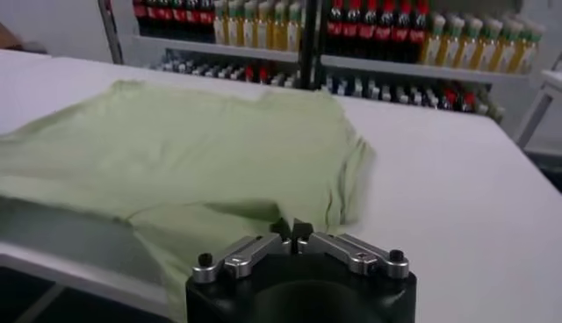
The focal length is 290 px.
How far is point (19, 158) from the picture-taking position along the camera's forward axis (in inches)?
17.02

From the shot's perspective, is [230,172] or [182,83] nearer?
[230,172]

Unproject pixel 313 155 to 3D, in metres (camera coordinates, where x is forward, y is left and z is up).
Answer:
(0.480, -0.047, 0.015)

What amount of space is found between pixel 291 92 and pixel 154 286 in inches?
21.22

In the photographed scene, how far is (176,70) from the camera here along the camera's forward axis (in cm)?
160.3

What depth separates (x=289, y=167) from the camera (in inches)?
17.72

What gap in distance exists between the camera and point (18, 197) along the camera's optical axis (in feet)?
1.13

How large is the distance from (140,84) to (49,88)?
0.21m

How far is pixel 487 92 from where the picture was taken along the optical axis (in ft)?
5.26

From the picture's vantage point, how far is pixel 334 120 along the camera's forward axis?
595 millimetres

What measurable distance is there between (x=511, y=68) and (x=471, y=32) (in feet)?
0.80

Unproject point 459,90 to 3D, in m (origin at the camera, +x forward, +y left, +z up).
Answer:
(1.432, -0.869, 0.366)

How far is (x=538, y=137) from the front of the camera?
6.359 ft

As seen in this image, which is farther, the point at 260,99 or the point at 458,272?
the point at 260,99

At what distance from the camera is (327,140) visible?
1.722ft

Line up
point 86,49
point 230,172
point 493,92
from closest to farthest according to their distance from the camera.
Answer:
point 230,172
point 493,92
point 86,49

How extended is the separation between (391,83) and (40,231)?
1.61 metres

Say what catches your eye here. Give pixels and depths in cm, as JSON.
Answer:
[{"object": "shirt", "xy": [176, 168], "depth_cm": 43.4}]
